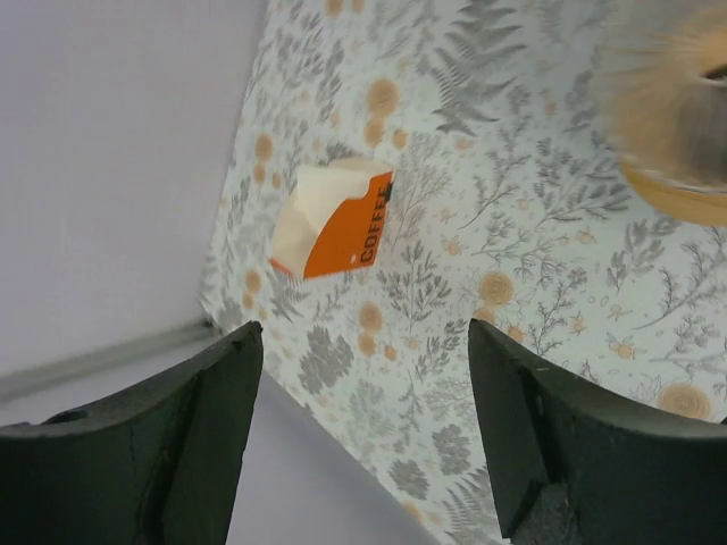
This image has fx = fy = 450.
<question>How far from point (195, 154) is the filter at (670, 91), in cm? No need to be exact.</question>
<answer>61</answer>
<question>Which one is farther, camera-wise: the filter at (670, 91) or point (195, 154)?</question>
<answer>point (195, 154)</answer>
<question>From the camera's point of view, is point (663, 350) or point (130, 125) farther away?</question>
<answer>point (130, 125)</answer>
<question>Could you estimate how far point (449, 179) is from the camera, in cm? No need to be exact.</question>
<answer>51</answer>
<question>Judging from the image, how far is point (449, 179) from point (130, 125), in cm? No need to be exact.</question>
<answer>42</answer>
